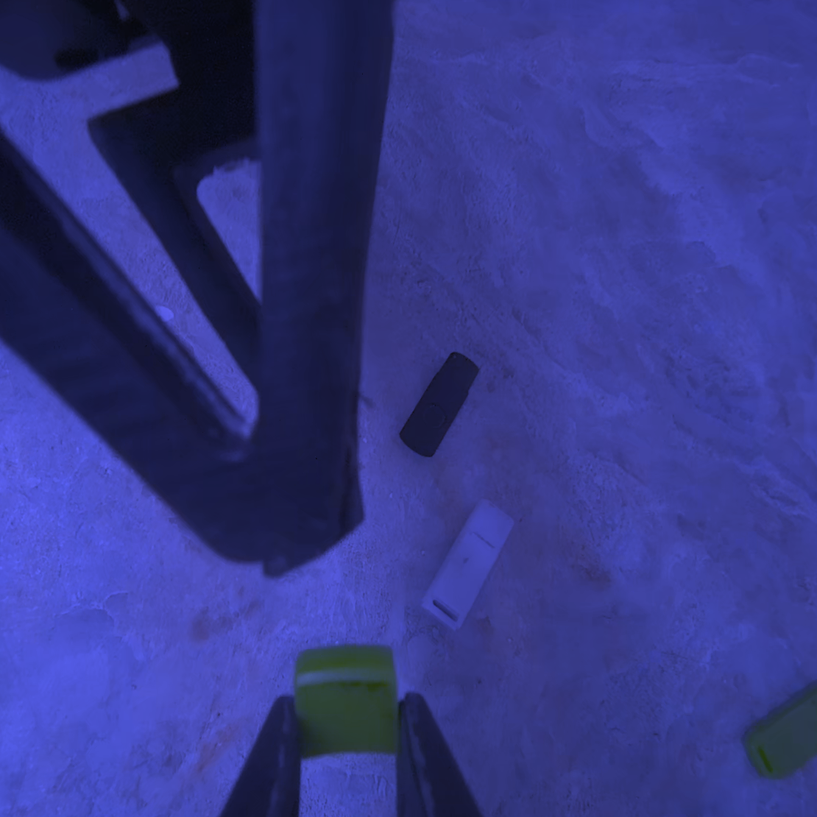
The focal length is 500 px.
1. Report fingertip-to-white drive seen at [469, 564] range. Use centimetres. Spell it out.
fifteen centimetres
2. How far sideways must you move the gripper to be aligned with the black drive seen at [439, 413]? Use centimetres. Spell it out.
right four centimetres
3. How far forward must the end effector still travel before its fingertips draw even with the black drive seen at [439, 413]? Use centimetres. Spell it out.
sixteen centimetres
